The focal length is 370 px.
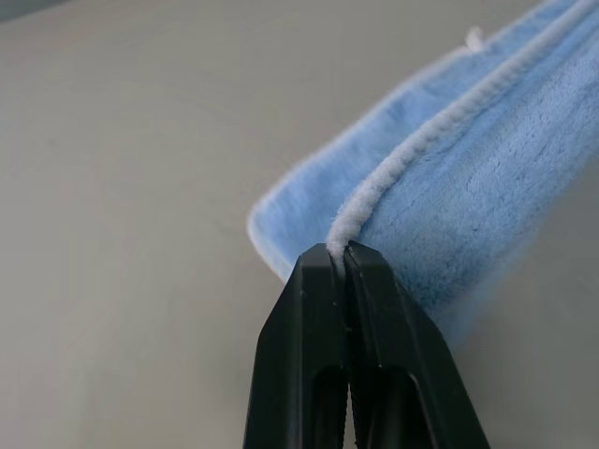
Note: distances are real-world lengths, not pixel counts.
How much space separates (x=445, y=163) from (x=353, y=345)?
0.224ft

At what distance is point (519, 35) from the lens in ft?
0.510

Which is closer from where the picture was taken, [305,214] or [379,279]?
[379,279]

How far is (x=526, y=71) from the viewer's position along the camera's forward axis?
0.432ft

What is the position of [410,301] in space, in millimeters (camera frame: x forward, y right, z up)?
(70, 21, -14)

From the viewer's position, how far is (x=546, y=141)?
11.3cm

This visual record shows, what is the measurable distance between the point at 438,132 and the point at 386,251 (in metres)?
0.044

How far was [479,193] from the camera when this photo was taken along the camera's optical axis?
105 millimetres

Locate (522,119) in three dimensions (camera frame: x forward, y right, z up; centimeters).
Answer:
(11.9, 7.3, 3.5)

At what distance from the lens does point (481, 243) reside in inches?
3.93

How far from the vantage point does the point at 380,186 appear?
0.349ft

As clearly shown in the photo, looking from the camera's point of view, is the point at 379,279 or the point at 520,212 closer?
the point at 379,279

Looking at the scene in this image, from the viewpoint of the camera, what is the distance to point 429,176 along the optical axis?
0.358 feet

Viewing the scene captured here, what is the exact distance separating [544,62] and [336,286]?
12.4cm

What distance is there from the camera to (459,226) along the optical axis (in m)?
0.101

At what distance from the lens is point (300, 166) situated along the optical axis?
138 mm

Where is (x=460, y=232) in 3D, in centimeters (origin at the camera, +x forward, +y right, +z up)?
(10.0, 4.3, -0.2)

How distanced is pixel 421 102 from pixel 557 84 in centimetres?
4.5

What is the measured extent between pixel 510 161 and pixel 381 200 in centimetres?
4.2

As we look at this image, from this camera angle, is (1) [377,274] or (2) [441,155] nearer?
(1) [377,274]
